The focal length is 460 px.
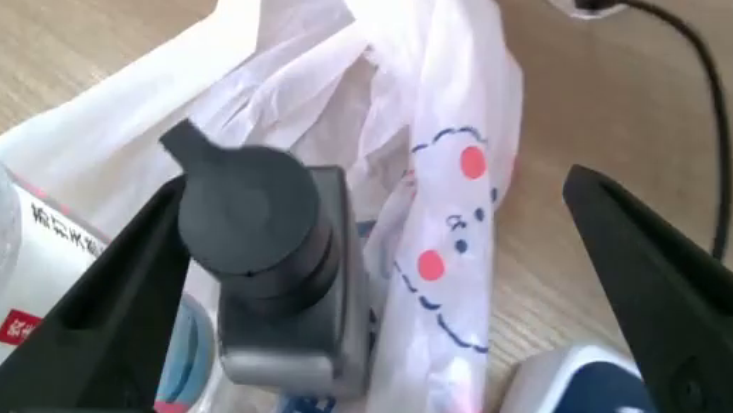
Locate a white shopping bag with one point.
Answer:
(361, 111)

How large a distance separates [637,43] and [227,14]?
0.223 metres

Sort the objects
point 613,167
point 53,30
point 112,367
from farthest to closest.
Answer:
point 53,30 → point 613,167 → point 112,367

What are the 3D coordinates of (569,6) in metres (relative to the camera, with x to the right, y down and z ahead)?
(0.106, -0.106, 0.245)

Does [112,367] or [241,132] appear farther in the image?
[241,132]

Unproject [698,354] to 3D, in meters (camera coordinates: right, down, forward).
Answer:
(0.053, 0.024, 0.075)

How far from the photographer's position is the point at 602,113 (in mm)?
210

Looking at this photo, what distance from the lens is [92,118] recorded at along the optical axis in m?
0.223

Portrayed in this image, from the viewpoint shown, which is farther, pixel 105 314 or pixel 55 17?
pixel 55 17

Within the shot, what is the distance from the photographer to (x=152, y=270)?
86 millimetres

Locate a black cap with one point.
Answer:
(270,273)

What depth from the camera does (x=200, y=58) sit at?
0.260 meters

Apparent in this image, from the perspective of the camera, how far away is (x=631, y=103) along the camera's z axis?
21.2 centimetres

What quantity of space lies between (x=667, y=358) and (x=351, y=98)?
18.7 centimetres

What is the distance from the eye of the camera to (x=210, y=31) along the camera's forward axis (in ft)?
0.874

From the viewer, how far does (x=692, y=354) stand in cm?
7.6

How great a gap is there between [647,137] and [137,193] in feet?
0.810

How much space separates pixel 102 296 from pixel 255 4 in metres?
0.230

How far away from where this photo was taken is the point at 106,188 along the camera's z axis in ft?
0.768
